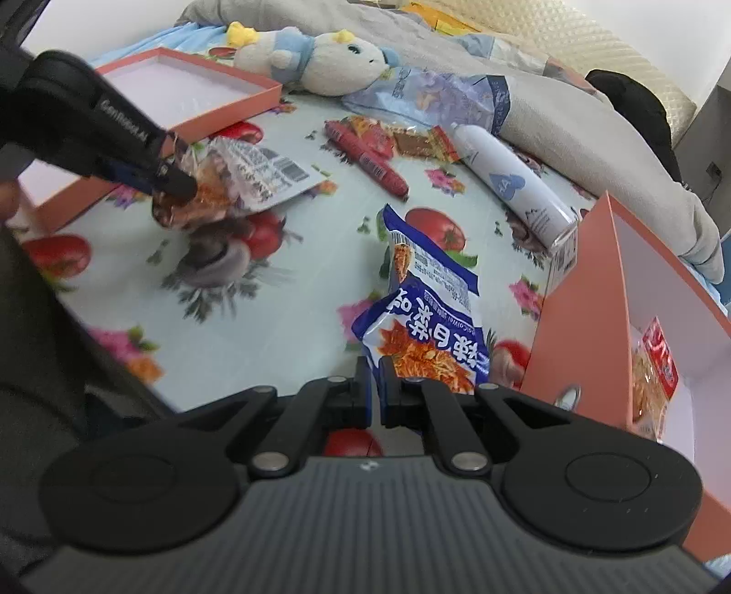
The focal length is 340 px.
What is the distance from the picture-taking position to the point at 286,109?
1.377 feet

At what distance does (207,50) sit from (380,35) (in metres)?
0.364

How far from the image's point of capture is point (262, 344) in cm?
21.5

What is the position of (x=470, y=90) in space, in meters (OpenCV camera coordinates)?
(0.154, -0.298, 0.450)

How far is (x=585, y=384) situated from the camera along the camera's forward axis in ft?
0.519

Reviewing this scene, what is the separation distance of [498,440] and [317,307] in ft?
0.622

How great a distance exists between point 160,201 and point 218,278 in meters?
0.074

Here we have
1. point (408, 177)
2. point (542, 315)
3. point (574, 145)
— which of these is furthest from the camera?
point (574, 145)

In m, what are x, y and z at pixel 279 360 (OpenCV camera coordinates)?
(-0.059, 0.051, 0.211)

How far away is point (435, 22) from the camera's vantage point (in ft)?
4.152

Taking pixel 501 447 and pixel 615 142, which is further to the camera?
pixel 615 142

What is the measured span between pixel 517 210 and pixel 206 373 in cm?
39.2

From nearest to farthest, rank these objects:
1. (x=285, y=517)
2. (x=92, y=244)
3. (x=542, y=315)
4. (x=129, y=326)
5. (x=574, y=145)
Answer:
(x=285, y=517) < (x=129, y=326) < (x=92, y=244) < (x=542, y=315) < (x=574, y=145)

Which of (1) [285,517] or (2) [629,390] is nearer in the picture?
(1) [285,517]

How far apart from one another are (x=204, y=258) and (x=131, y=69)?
47.9 centimetres

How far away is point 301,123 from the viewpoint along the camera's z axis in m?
0.407

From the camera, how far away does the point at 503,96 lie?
17.40 inches

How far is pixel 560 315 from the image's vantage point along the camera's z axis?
0.860 feet

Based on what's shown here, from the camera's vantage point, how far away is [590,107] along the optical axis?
670 millimetres

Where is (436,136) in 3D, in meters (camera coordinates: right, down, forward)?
(0.095, -0.213, 0.459)

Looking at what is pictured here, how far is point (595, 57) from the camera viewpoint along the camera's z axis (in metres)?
1.226

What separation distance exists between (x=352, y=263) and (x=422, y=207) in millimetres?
129

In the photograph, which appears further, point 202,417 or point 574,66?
point 574,66
